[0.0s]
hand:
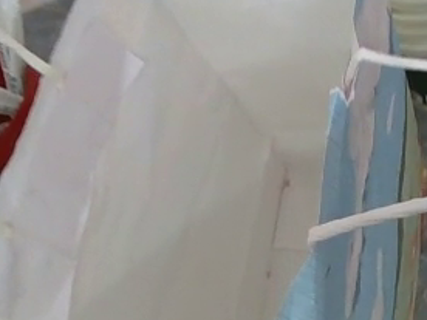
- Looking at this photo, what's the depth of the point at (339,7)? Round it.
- 28 cm.
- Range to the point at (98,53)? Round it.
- 27 cm.
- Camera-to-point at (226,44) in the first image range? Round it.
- 33 cm.
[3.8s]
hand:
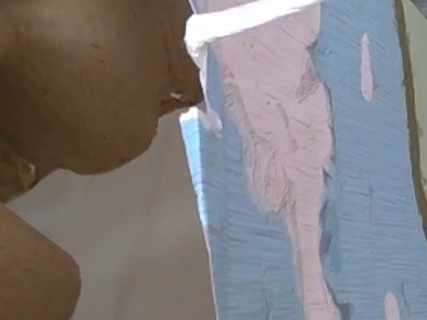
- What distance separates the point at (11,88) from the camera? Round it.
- 12 cm.
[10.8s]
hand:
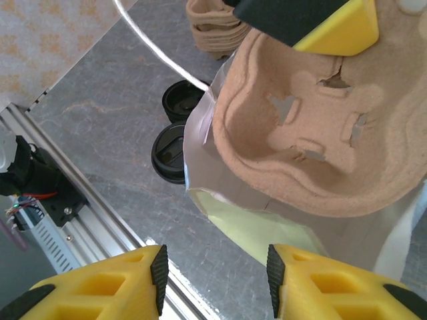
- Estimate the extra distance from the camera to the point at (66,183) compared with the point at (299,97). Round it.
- 35 cm.
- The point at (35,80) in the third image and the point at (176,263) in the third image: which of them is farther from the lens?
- The point at (35,80) in the third image.
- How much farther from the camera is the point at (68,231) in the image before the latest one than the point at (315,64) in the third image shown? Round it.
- 28 cm.
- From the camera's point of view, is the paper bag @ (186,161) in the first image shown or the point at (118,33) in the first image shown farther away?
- The paper bag @ (186,161) in the first image shown.
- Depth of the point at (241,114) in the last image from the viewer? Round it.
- 14 cm.
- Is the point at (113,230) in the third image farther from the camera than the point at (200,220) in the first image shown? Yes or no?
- Yes.
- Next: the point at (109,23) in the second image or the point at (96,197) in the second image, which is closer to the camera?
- The point at (109,23) in the second image.
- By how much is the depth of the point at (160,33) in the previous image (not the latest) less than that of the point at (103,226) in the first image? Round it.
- 16 cm.
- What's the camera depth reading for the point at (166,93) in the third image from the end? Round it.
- 32 cm.
